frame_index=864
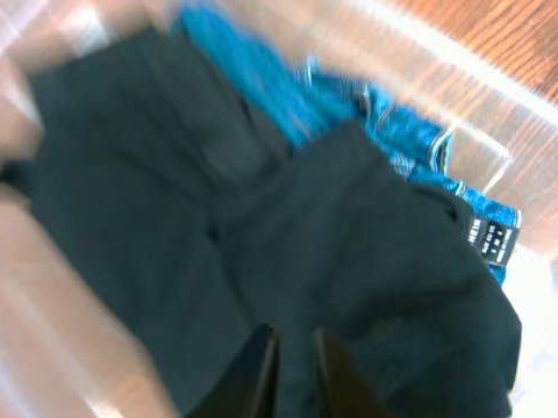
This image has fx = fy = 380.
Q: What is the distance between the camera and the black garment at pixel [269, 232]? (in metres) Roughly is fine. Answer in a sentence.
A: In camera coordinates, the black garment at pixel [269, 232] has a depth of 0.22 meters.
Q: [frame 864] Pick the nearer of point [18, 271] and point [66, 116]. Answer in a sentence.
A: In the depth comparison of point [18, 271] and point [66, 116], the closer one is point [66, 116].
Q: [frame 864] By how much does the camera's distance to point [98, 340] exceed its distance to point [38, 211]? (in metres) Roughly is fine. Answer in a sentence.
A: Along the viewing axis, point [98, 340] lies beyond point [38, 211] by 0.08 meters.
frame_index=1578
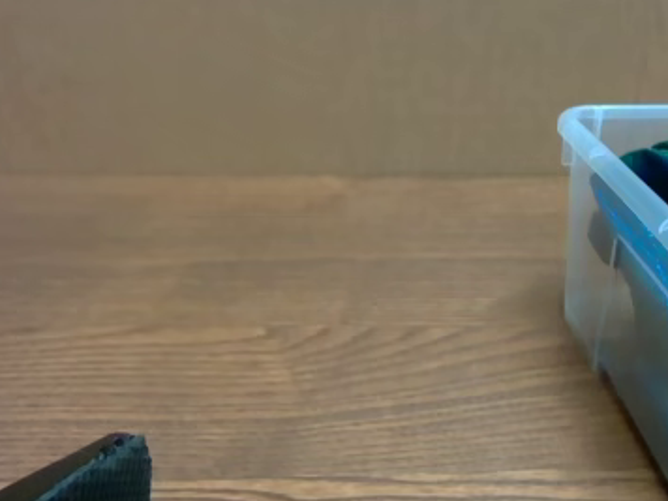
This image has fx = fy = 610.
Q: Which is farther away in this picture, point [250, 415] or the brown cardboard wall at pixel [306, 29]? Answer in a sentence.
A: As for point [250, 415] and the brown cardboard wall at pixel [306, 29], the farther away is the brown cardboard wall at pixel [306, 29].
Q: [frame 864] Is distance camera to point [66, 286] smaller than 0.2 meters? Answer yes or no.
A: no
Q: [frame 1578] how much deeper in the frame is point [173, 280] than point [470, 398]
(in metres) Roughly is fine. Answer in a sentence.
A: Relative to point [470, 398], point [173, 280] is further back by 0.13 meters.
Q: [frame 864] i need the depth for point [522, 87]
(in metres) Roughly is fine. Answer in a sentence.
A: The camera is separated from point [522, 87] by 0.29 meters.
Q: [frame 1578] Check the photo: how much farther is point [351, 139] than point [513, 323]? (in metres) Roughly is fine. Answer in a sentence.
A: Taking point [513, 323] as the reference, point [351, 139] is farther away by 0.21 meters.
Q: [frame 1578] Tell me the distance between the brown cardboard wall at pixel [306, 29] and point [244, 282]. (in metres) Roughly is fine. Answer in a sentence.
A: The Euclidean distance from the brown cardboard wall at pixel [306, 29] to point [244, 282] measures 0.25 meters.
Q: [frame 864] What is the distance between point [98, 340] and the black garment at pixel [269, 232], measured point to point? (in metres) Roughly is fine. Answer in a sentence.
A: The real-world distance between point [98, 340] and the black garment at pixel [269, 232] is approximately 0.21 meters.
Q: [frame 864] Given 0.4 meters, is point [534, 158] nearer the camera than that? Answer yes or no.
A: yes
